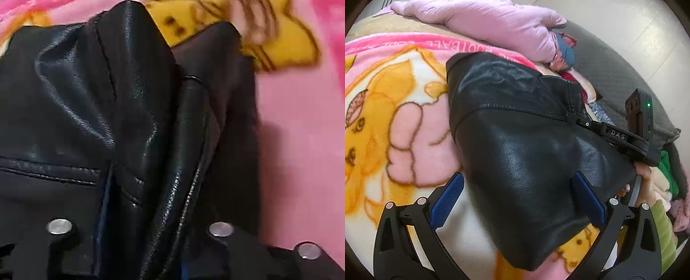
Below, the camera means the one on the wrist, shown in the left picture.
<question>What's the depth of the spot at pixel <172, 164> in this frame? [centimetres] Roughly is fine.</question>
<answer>11 centimetres</answer>
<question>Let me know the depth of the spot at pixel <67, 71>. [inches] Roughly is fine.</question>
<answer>6 inches</answer>
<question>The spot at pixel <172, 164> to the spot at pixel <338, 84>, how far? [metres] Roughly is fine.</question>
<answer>0.18 metres</answer>
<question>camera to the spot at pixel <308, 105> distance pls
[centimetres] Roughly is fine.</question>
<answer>21 centimetres</answer>
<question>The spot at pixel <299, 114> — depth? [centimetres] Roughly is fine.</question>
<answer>21 centimetres</answer>
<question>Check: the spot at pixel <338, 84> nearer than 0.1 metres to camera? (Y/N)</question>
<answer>N</answer>
